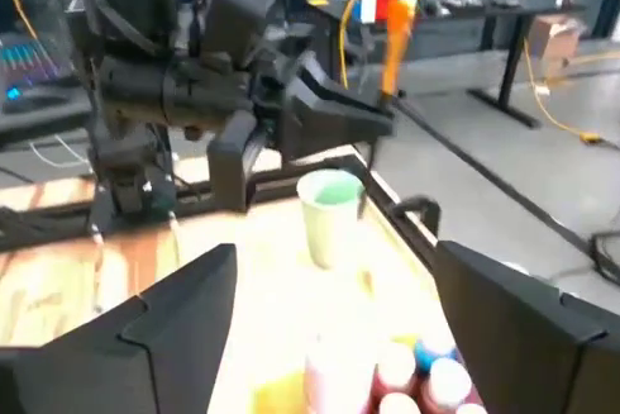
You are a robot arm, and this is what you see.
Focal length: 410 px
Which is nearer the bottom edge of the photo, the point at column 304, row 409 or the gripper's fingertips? the point at column 304, row 409
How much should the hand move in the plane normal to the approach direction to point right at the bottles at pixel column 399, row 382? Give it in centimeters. 6.0 cm to the right, 18.9 cm down
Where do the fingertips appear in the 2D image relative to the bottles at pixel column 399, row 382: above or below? above
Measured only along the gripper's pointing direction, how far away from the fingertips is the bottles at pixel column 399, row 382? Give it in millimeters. 138 mm
